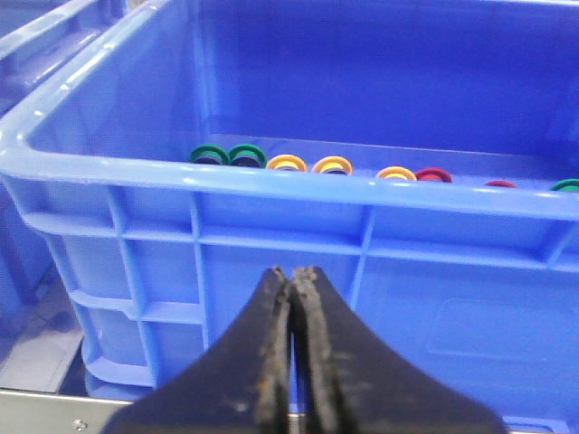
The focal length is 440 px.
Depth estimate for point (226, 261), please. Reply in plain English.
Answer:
Measured from the camera, point (226, 261) is 7.0 inches away.
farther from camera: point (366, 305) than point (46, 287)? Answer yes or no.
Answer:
No
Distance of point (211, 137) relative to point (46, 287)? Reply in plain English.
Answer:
The actual distance between point (46, 287) and point (211, 137) is close to 9.0 inches.
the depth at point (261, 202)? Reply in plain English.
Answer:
Point (261, 202) sits 6.2 inches from the camera.
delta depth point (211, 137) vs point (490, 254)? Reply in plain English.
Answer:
Relative to the camera, point (211, 137) is deeper than point (490, 254) by 12.3 inches.
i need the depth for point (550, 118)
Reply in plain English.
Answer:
The distance between the camera and point (550, 118) comes out to 18.5 inches.
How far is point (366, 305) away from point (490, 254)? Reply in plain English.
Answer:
From point (366, 305) to point (490, 254) it is 2.1 inches.
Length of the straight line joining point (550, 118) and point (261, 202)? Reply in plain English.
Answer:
The real-world distance between point (550, 118) and point (261, 202) is approximately 16.8 inches.
